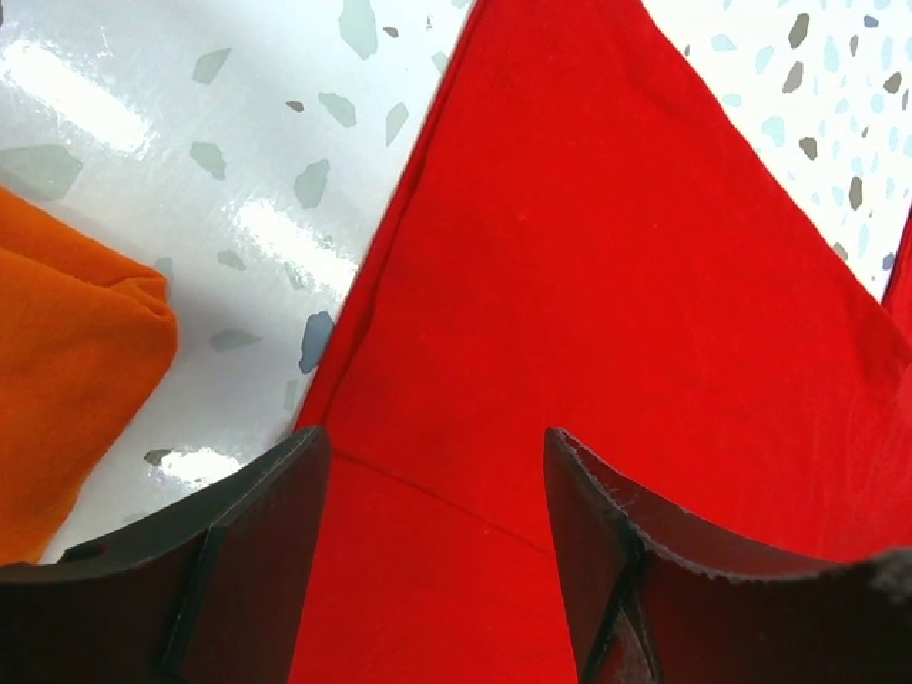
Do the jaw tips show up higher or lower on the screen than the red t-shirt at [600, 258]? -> lower
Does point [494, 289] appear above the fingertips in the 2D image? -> yes
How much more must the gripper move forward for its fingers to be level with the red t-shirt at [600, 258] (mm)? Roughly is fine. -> roughly 111mm
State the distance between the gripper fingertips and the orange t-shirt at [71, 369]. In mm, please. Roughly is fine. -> roughly 88mm
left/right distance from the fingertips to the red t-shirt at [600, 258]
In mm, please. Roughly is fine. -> right 69mm
